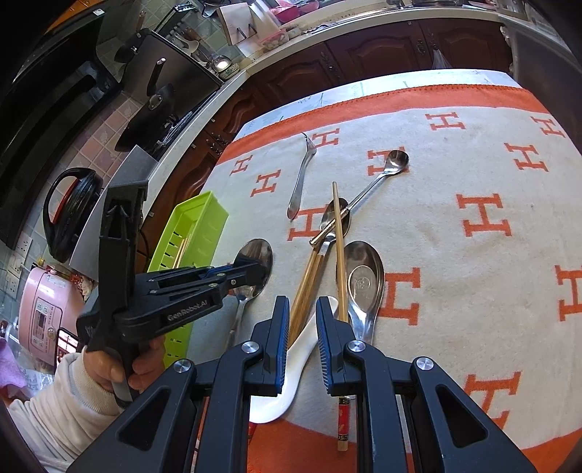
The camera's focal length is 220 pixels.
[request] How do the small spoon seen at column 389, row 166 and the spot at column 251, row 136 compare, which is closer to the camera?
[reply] the small spoon seen at column 389, row 166
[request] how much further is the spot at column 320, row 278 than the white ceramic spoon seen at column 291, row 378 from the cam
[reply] 0.040 m
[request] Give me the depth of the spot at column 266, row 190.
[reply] 0.305 m
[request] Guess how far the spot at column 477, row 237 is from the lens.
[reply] 0.138 m
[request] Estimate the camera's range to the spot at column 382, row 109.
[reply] 0.270 m
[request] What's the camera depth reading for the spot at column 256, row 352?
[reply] 0.076 m
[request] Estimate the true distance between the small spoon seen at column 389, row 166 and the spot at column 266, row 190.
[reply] 0.171 m
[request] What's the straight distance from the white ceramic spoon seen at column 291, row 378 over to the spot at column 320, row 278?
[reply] 0.091 m
